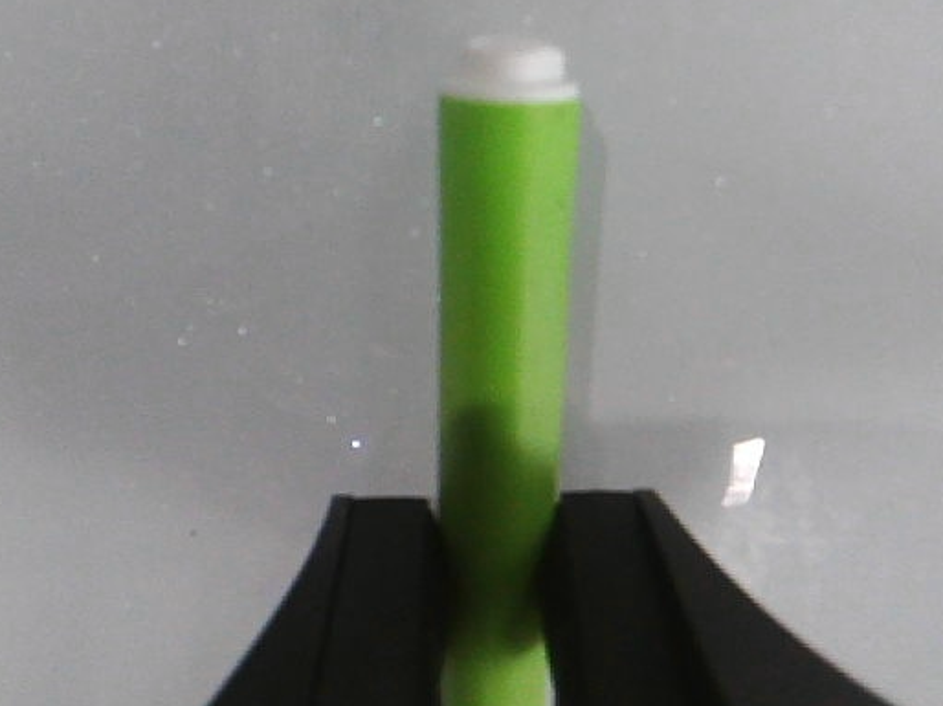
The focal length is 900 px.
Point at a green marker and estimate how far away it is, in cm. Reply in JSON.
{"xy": [509, 105], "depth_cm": 8.8}
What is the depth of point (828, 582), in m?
0.135
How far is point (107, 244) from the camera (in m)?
0.127
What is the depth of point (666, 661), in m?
0.087
